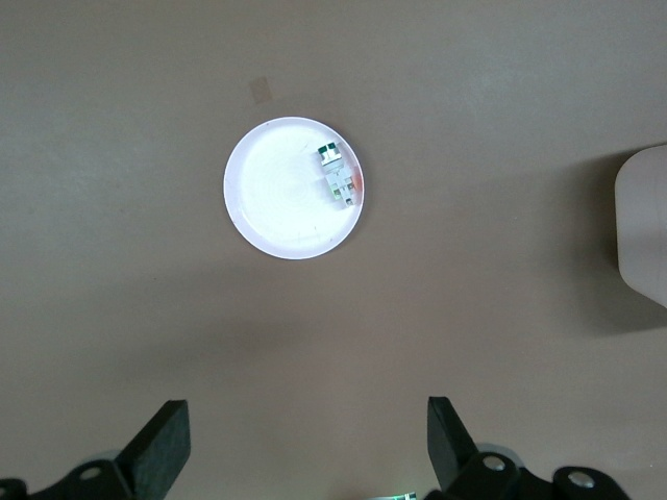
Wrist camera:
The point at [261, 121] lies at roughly 0.530 meters from the camera.
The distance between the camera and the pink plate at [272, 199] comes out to 0.549 meters.
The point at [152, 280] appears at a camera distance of 0.579 meters.
